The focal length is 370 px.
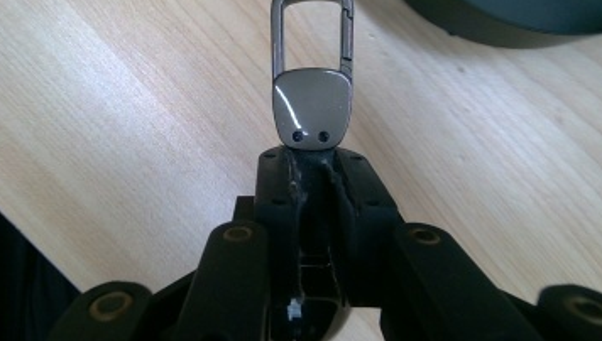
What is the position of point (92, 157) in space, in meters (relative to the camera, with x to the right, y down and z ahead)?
(-0.094, -0.006, 0.159)

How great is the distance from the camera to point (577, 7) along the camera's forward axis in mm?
152

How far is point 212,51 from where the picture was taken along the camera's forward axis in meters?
0.153

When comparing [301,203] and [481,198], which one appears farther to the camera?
[481,198]

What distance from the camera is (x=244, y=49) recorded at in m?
0.154

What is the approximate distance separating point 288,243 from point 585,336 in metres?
0.047

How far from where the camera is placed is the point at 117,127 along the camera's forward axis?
0.157 m

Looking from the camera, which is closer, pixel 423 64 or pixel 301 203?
pixel 301 203

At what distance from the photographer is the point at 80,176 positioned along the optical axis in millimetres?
160

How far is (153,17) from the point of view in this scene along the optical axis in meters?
0.151

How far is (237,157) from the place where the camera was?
161 millimetres

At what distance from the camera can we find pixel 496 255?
0.557 feet

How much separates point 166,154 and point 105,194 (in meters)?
0.034

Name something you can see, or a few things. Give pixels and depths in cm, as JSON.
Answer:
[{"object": "table", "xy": [90, 90], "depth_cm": 15.5}, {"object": "metal clip", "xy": [311, 71], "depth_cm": 7.6}]

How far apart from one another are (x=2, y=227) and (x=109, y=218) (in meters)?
0.098

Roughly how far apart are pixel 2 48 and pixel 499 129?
0.715 ft

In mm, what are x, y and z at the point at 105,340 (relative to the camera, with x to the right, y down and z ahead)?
(-27, 23, 49)
